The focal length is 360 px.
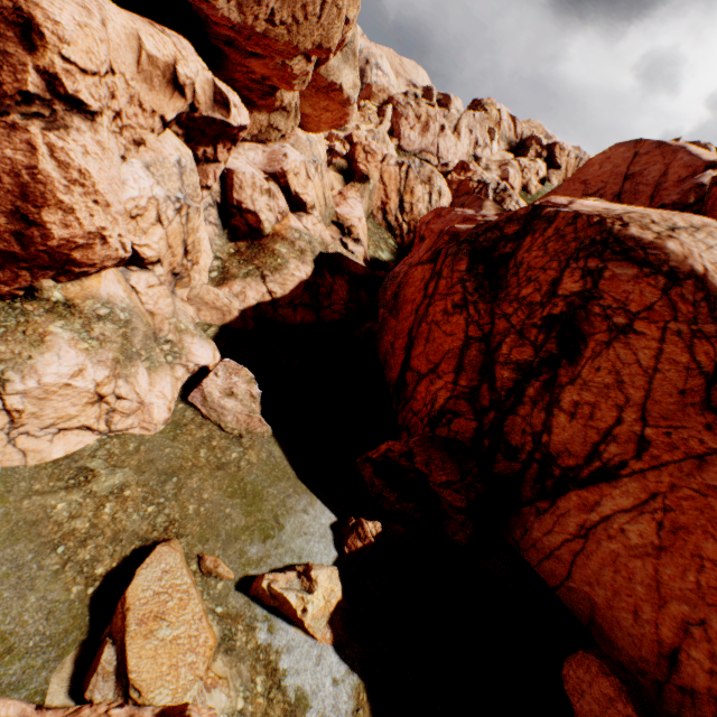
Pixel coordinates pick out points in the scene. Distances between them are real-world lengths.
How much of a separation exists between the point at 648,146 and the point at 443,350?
34.8 meters

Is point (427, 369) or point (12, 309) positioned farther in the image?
point (427, 369)

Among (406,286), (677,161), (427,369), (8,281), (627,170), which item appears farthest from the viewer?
(627,170)

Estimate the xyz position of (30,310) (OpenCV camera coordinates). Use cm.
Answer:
(-954, -139, 1044)

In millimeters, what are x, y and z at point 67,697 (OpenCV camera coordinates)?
(-5645, 6580, 6961)

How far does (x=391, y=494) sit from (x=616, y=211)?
13819 millimetres

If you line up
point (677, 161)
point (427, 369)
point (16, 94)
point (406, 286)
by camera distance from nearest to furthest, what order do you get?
point (16, 94) < point (427, 369) < point (406, 286) < point (677, 161)

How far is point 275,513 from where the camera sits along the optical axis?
11625 millimetres

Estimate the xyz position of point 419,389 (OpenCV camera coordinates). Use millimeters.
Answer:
(2760, 1392, 16203)

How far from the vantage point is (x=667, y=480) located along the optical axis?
10789 millimetres

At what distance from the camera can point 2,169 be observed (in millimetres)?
8094

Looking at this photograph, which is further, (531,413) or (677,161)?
(677,161)

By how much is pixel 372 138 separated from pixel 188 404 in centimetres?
4004

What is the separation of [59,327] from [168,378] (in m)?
3.73

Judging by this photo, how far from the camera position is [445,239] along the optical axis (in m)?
18.8

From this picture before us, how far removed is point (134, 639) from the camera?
7520mm

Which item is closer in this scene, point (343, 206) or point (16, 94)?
point (16, 94)

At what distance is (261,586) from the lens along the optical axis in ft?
30.6

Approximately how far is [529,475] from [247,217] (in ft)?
66.9

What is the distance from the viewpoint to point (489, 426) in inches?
549

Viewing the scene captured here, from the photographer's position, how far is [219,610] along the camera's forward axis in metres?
9.01

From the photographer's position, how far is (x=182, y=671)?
755 centimetres

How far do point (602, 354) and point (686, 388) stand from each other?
2369 millimetres
